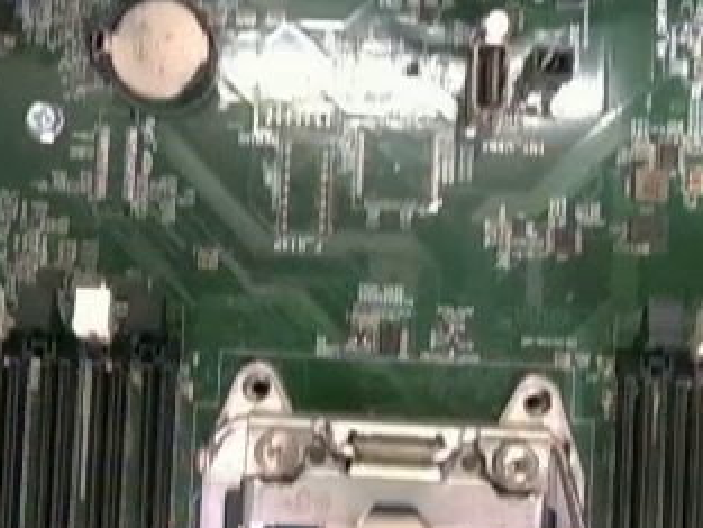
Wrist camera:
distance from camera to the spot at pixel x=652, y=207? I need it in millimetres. 182
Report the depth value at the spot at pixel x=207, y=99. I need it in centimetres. 18.5
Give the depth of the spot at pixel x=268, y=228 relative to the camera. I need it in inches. 7.1
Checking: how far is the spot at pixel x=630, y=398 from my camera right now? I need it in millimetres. 174
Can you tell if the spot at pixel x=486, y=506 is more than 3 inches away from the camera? Yes
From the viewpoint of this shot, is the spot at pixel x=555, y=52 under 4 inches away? No
